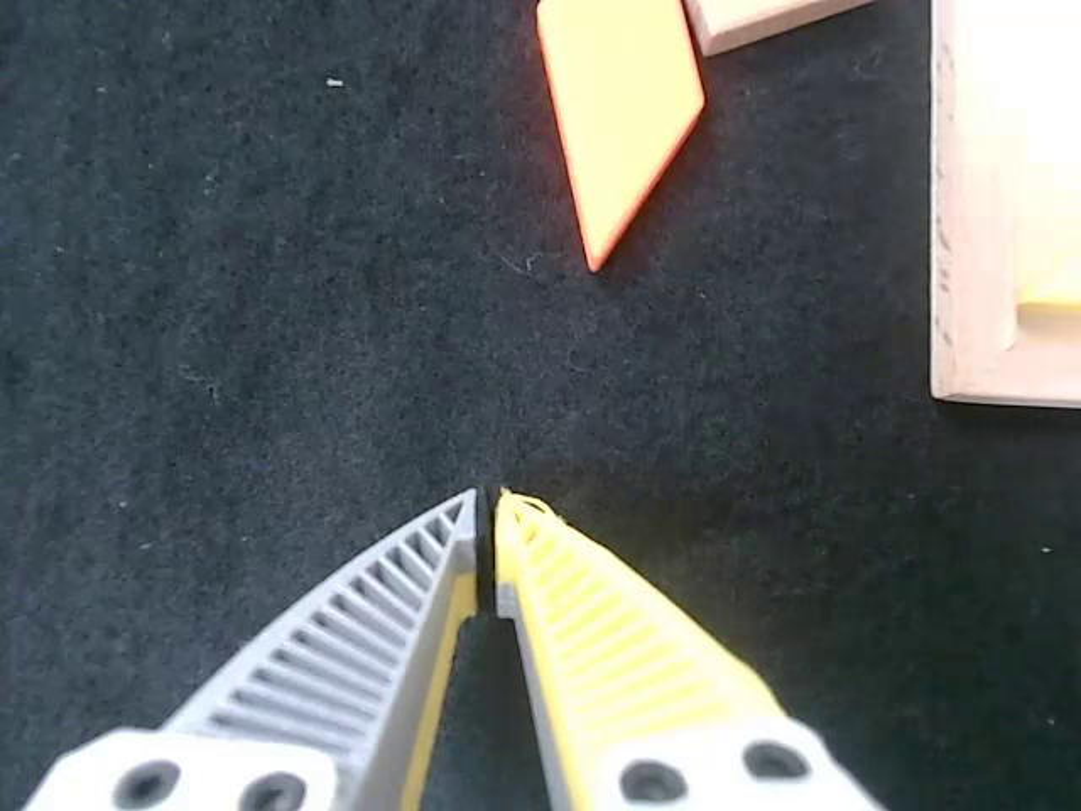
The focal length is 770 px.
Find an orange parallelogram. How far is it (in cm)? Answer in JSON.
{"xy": [625, 83], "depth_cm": 13.0}
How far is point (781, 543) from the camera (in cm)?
12.9
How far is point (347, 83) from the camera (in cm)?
14.2
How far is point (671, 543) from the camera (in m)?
0.13
